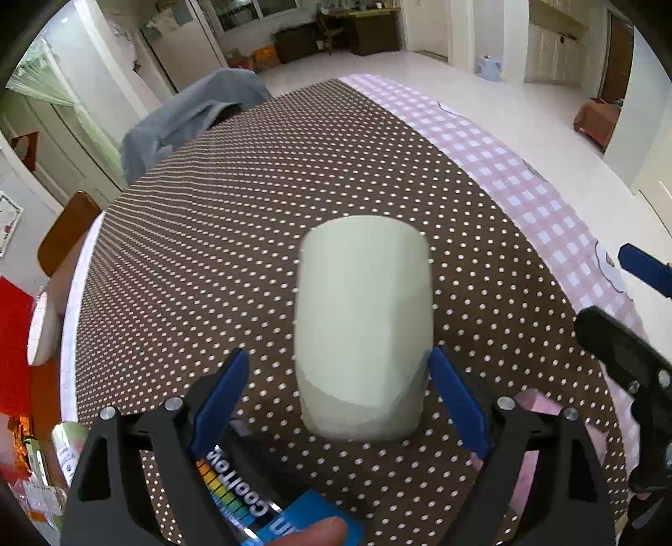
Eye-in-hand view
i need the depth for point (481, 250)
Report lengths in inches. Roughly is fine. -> The camera is 7 in from point (481, 250).
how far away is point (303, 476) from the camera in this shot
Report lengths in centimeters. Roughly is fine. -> About 14 cm from the camera.
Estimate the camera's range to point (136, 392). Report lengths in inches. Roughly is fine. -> About 7 in.
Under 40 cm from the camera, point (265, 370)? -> yes
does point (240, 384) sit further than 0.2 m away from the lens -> no
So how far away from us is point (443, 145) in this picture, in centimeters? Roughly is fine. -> I'd say 25 cm.
